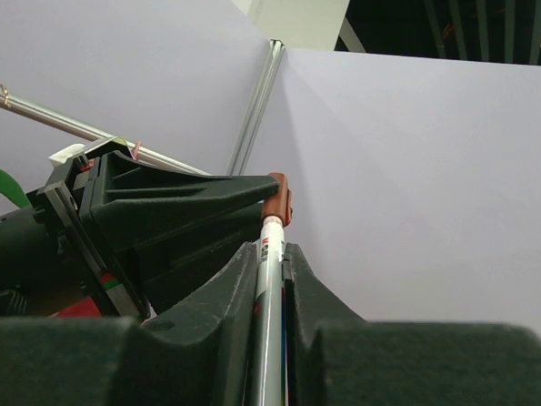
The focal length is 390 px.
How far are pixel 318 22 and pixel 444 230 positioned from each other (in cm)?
108.8

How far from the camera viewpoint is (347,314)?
82 mm

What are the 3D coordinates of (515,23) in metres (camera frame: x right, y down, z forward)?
(1.420, -1.043, 2.182)

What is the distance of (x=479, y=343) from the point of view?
33 millimetres

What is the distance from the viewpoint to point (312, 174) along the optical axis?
92.2cm

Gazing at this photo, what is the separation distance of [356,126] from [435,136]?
0.575 feet

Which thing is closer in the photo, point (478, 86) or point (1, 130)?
point (1, 130)

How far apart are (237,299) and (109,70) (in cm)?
70.7

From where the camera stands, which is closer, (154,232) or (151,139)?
(154,232)

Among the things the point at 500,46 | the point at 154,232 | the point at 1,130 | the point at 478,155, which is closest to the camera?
the point at 154,232

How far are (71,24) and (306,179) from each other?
0.55m

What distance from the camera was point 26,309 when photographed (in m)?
0.19

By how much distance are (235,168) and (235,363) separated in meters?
0.95

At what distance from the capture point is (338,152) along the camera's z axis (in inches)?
35.17

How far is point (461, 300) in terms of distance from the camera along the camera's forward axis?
2.296 ft

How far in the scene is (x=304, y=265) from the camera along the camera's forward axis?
119 mm

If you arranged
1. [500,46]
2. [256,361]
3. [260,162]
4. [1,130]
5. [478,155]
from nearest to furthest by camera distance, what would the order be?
[256,361], [1,130], [478,155], [260,162], [500,46]

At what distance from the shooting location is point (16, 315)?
0.19 metres

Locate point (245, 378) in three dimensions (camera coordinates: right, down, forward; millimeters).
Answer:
(-6, 41, 92)

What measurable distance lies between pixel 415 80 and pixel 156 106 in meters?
0.54

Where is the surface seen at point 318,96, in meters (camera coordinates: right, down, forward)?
(0.118, -0.260, 0.946)

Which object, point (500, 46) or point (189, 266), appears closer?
point (189, 266)

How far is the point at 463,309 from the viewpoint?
27.34 inches
